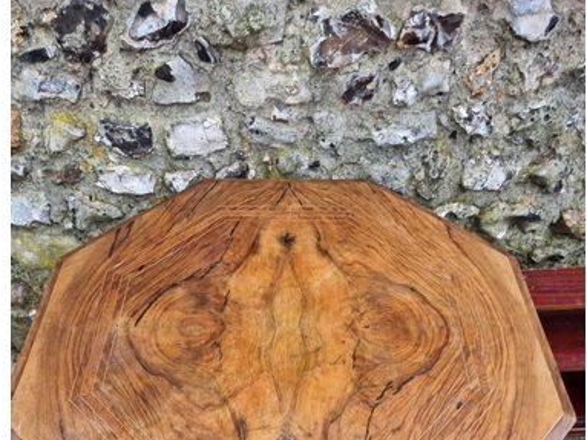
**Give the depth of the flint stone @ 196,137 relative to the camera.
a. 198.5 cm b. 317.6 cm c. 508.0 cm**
a. 198.5 cm

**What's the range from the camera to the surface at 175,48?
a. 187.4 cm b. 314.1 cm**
a. 187.4 cm

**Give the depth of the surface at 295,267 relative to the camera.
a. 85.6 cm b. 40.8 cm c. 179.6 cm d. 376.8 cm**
c. 179.6 cm

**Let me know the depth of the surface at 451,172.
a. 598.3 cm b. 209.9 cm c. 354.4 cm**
b. 209.9 cm

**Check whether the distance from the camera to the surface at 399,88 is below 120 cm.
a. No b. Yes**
a. No

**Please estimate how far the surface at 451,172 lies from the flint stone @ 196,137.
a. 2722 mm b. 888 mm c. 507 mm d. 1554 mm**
c. 507 mm

